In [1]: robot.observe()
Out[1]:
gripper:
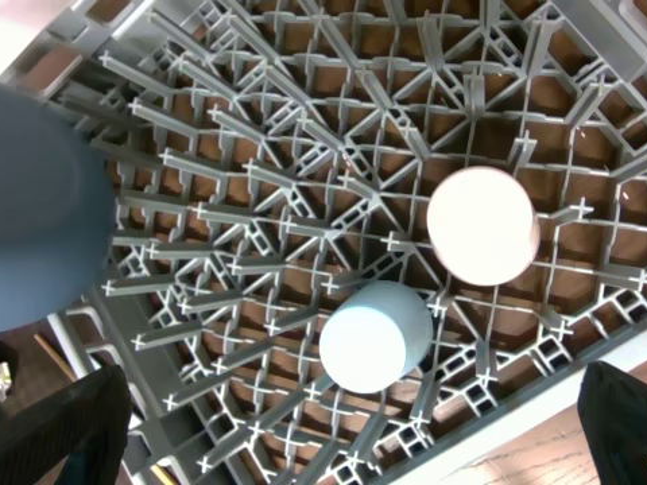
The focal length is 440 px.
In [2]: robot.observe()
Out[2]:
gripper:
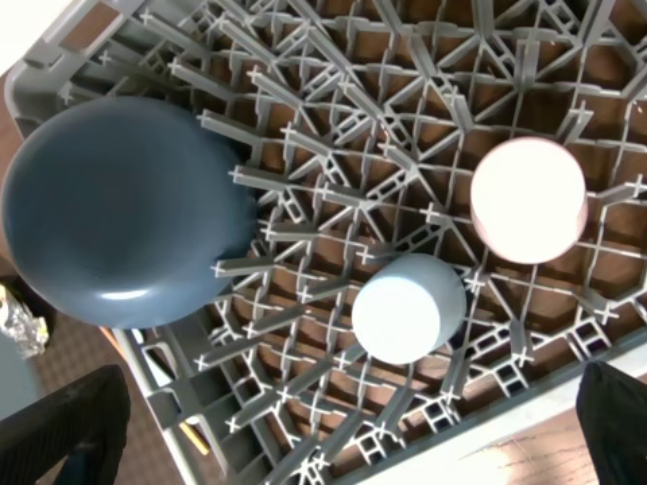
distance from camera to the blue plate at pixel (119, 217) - 329 mm
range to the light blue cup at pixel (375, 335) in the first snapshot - 276 mm
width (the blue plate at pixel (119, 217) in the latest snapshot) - 169 mm
